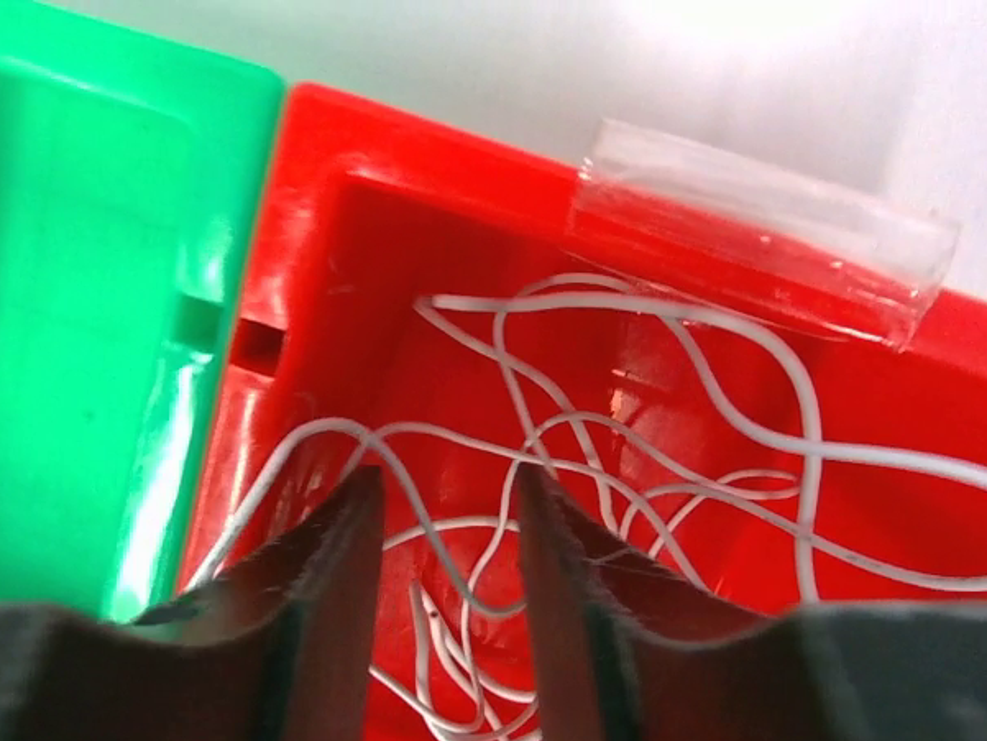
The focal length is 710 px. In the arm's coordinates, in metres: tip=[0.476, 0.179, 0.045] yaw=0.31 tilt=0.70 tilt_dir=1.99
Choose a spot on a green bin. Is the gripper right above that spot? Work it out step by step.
Green bin: pixel (15, 151)
Where the gripper would land: (457, 443)
Offset right in the picture ~ -0.108 m
Offset up in the picture ~ 0.070 m
Picture right, in the arm's axes = (cos(yaw), sin(yaw)) = (cos(0.31), sin(0.31)) = (0.952, 0.305)
Picture up, in the arm's axes = (-sin(yaw), cos(yaw)) = (-0.305, 0.952)
Move = offset right * picture right + offset up * picture up = -0.108 * (0.952, 0.305) + 0.070 * (-0.305, 0.952) = (-0.124, 0.034) m
New position = tip + move = (0.476, 0.179) + (-0.124, 0.034) = (0.352, 0.213) m
Distance to move = sqrt((-0.124)**2 + 0.034**2) = 0.129 m
Lined up (within 0.02 m)? 0.129 >= 0.02, so no
